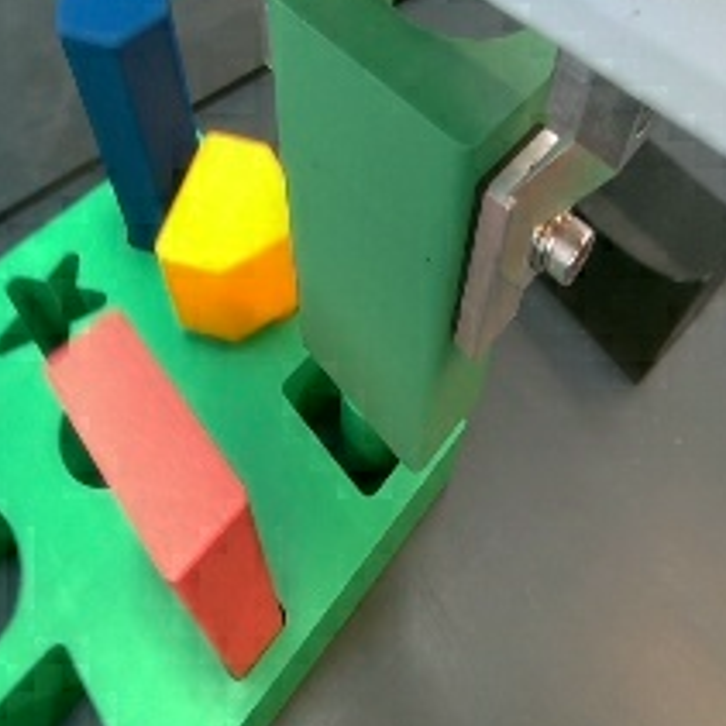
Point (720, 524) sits 0.295 m from the camera.
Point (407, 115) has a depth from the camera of 0.107 m.
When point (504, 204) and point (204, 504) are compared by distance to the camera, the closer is point (504, 204).
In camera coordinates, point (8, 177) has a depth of 0.363 m.
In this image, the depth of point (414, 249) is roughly 0.127 m.
